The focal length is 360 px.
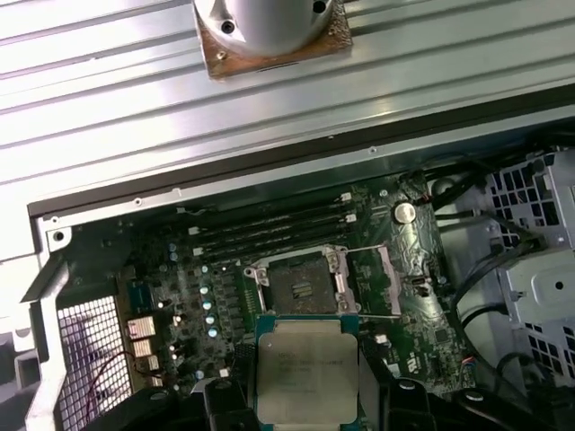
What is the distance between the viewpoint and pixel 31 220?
205 millimetres

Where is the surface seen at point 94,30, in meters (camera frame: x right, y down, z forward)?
(-0.212, -0.209, 0.391)

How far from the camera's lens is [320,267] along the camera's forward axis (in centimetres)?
34.3

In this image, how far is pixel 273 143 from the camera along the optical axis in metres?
0.380

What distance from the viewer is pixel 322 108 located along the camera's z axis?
1.253 feet

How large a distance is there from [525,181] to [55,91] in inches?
18.81

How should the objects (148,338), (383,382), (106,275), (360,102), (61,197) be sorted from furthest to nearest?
(360,102) → (148,338) → (106,275) → (61,197) → (383,382)

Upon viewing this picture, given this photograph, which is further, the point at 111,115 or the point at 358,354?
the point at 111,115

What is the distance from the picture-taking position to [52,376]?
0.210 meters

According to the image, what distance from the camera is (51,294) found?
8.57 inches

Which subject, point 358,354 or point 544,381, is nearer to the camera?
point 358,354

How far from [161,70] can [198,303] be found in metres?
0.253

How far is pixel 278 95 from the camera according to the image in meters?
0.384

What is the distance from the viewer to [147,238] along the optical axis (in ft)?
1.153

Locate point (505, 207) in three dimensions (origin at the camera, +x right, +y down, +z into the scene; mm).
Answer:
(209, -11, 337)

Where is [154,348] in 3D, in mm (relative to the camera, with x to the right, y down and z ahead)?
(-120, 119, 327)

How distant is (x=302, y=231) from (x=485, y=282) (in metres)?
0.193

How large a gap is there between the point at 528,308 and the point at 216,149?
313mm

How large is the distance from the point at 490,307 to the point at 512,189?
118 millimetres

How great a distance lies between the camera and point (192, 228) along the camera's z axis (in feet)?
1.095

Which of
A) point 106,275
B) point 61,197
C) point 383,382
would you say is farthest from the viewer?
point 106,275

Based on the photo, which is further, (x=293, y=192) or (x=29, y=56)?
(x=29, y=56)

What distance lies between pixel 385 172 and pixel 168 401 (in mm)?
288
